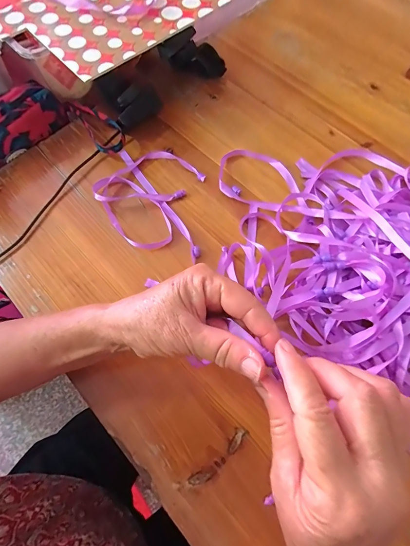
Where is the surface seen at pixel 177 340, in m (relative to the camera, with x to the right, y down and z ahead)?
(-0.018, 0.044, 0.198)

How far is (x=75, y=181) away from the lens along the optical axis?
40.9cm

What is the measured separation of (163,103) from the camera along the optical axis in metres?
0.44

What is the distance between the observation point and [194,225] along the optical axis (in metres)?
0.38

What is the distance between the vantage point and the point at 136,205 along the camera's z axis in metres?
0.39

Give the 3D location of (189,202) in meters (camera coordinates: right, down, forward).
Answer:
(-0.020, -0.091, 0.392)

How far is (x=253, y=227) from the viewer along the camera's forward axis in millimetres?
372

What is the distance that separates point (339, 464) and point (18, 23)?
554 mm

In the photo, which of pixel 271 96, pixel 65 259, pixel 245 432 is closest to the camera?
pixel 245 432

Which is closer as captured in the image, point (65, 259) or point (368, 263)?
point (368, 263)

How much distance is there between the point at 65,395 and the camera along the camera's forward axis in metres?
1.04

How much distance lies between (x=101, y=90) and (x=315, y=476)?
51.5 cm

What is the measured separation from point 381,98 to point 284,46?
0.571 ft

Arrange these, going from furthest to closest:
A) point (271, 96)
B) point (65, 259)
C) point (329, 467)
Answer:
point (271, 96) > point (65, 259) > point (329, 467)

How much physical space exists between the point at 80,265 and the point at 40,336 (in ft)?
0.42

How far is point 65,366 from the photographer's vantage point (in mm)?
263

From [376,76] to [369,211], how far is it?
0.28 metres

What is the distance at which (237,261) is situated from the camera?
35.6cm

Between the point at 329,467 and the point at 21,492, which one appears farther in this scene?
the point at 21,492

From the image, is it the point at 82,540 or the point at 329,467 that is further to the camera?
the point at 82,540

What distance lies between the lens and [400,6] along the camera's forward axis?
1.701 feet

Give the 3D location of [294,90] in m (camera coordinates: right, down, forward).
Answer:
(0.139, -0.284, 0.468)

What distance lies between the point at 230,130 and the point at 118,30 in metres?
0.19
